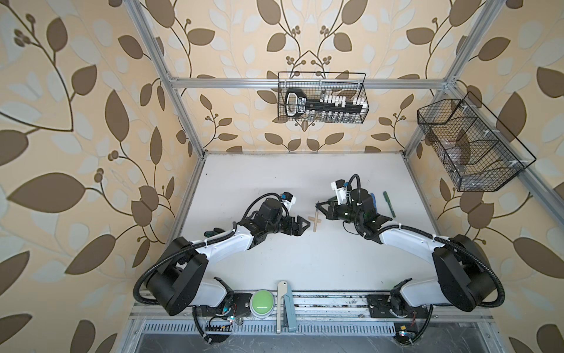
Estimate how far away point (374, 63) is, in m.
0.873
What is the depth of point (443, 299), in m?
0.505
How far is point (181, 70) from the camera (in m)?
0.916
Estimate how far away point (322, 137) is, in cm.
118.3
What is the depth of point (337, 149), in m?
1.229
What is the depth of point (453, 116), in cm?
86.5
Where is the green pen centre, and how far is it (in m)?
(385, 194), 1.046 m
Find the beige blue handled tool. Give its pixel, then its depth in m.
(284, 291), 0.746 m
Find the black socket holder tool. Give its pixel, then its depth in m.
(296, 103), 0.848 m
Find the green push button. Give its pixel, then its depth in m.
(262, 302), 0.738 m
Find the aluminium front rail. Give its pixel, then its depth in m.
(312, 305), 0.763 m
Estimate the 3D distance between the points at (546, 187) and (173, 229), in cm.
129.5
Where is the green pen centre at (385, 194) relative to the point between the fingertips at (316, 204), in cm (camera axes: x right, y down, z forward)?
35.5, -2.2, 19.4
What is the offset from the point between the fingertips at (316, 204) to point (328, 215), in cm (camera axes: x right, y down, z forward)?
2.9, 2.8, -9.6
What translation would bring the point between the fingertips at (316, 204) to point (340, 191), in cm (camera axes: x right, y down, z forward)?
7.7, -5.5, -6.3
